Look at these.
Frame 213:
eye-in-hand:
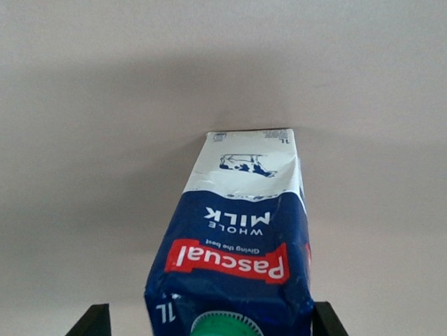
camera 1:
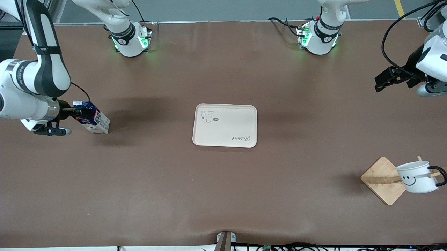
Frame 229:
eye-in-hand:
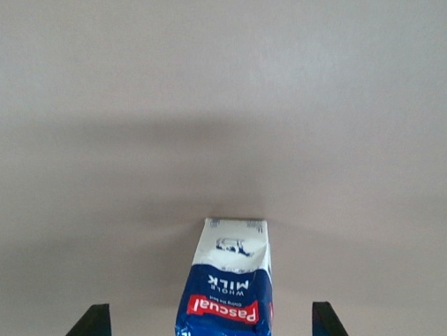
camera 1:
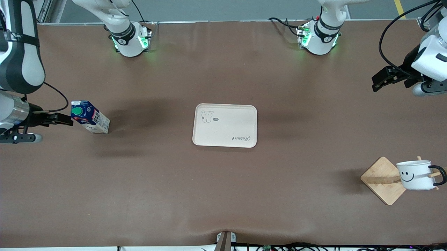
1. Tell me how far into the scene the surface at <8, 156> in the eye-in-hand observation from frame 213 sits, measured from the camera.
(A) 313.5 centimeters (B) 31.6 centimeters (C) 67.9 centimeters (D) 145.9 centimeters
(B) 31.6 centimeters
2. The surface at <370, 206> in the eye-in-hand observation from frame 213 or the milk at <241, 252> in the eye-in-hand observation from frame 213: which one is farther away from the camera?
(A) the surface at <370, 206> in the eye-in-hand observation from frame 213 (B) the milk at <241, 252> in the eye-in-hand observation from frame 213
(A) the surface at <370, 206> in the eye-in-hand observation from frame 213
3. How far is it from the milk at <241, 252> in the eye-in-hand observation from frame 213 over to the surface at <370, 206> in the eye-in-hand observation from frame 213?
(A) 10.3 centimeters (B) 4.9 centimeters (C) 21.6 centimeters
(C) 21.6 centimeters
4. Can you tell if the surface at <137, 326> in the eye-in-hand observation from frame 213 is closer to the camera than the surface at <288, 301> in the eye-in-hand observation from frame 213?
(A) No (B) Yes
(A) No
